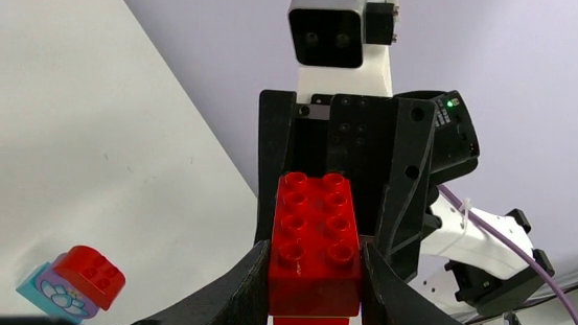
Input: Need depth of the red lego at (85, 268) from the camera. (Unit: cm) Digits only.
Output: 37.5
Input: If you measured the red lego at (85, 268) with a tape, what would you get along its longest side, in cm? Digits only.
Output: 5.8
